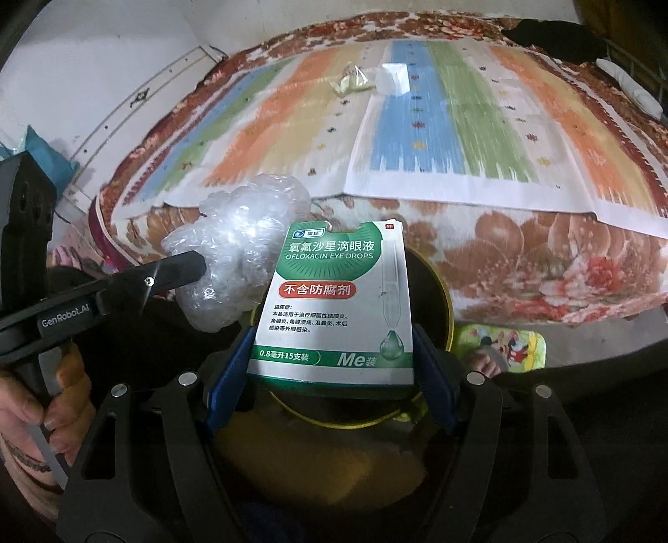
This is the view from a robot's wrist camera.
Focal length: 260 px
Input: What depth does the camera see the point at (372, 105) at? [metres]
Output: I'd say 0.397 m.
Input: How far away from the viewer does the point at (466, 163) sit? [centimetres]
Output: 27.1 cm.
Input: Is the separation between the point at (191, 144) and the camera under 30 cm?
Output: nope
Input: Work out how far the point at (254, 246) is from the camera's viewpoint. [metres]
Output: It's roughly 0.154 m from the lens.
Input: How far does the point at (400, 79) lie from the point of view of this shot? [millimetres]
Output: It's about 368 mm away.
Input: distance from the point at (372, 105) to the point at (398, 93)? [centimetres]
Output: It's about 6.5 cm.
